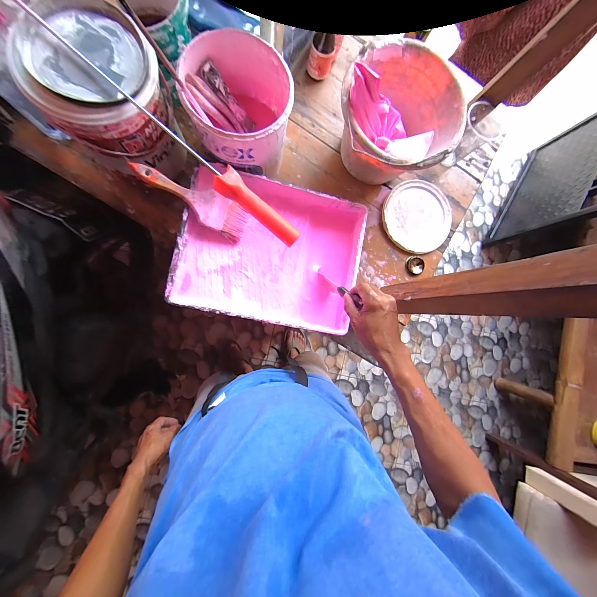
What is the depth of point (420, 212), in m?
0.629
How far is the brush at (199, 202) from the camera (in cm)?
46.3
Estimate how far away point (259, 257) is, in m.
0.487
